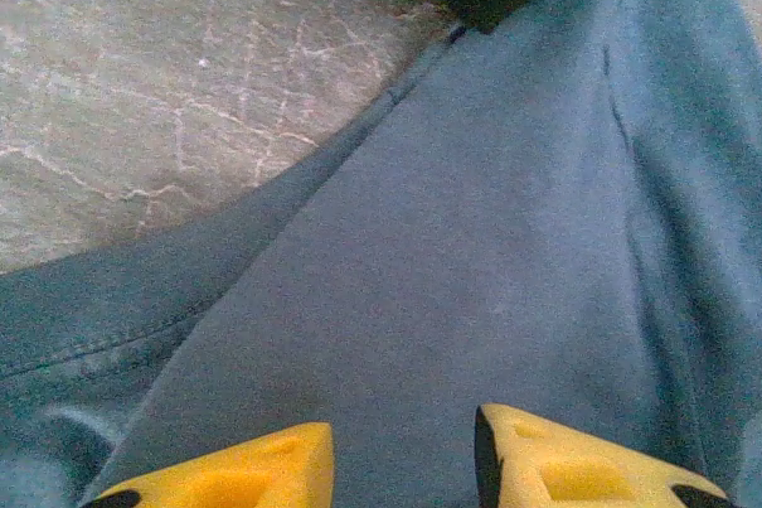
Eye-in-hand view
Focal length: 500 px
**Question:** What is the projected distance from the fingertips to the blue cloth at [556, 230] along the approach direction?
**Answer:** Close to 5.1 centimetres.

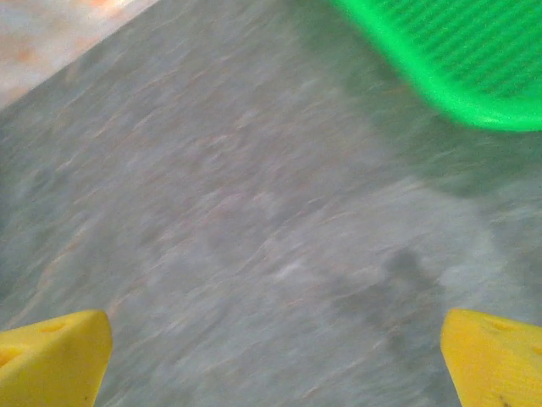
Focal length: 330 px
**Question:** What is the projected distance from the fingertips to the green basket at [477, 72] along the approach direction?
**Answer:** Close to 13.1 centimetres.

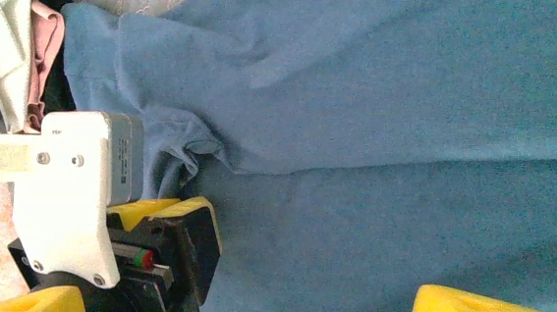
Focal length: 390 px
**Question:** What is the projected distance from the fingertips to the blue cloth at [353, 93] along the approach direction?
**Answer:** Close to 12.2 centimetres.

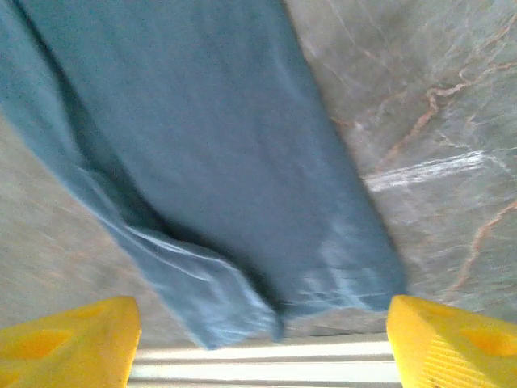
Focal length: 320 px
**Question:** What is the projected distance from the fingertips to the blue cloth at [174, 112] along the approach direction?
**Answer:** Close to 11.2 centimetres.

